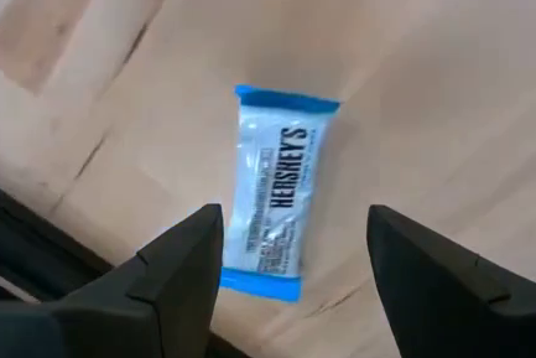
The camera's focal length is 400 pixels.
From the tips of the fingers, how far forward along the approach axis is the blue packet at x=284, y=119?
A. 0.014 m B. 0.027 m
-> B
In image space from the wrist cam, does the gripper go up or down toward the blue packet?
A. up B. down
-> A
Which way, and how far, should the hand shift sideways to be centered on the blue packet?
-> left 0.004 m
